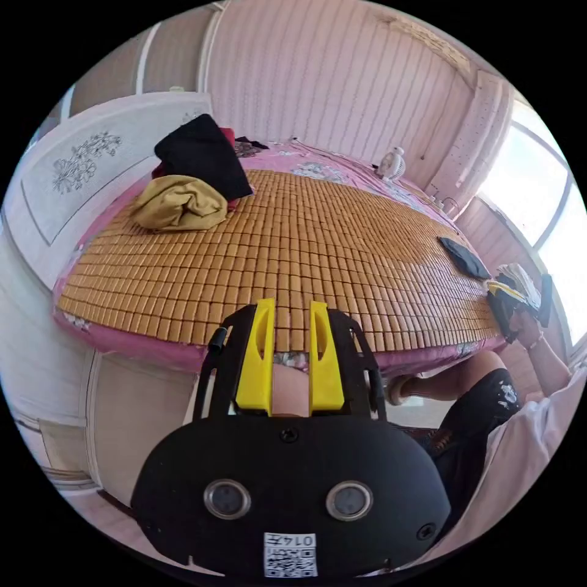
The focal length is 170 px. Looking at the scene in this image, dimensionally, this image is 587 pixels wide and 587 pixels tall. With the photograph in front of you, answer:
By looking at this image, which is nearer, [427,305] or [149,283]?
[149,283]

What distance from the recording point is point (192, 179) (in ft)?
1.061

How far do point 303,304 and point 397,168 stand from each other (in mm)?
1377

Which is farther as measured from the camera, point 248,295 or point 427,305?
point 427,305

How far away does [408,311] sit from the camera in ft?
1.226

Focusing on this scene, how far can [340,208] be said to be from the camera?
59.6cm

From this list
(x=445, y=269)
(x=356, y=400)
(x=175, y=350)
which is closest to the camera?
(x=356, y=400)

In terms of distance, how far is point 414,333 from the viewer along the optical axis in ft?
1.123

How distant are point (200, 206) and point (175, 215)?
6.8cm

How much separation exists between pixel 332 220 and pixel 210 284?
42.9cm

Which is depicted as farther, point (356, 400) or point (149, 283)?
point (149, 283)

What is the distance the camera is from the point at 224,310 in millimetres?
295

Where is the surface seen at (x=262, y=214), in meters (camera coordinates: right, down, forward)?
(-0.103, -0.257, 0.477)

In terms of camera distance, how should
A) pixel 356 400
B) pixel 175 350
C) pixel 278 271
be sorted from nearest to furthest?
pixel 356 400, pixel 175 350, pixel 278 271

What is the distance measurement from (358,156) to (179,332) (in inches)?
87.24

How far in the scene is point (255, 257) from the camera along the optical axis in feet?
1.231

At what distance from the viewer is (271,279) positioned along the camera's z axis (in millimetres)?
348

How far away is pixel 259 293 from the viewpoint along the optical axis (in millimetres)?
325

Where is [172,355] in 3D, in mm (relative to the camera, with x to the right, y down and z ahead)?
(-226, 101, 257)

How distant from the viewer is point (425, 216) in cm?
84.6

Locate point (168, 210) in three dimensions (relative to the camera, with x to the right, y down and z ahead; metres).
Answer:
(-0.315, -0.221, 0.321)

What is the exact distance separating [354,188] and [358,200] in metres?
0.182

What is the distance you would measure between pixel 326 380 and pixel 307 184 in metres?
0.827
